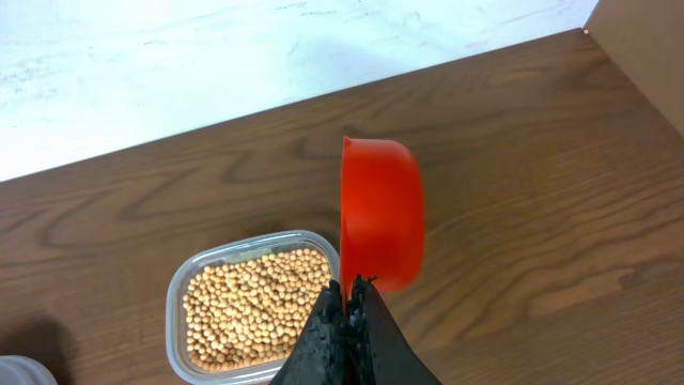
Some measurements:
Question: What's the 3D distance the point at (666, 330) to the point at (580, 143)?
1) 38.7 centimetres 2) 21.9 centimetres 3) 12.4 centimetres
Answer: 2) 21.9 centimetres

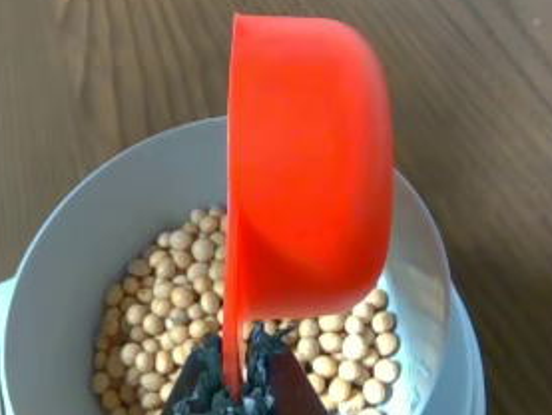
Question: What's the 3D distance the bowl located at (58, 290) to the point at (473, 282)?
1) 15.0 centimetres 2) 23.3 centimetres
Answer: 1) 15.0 centimetres

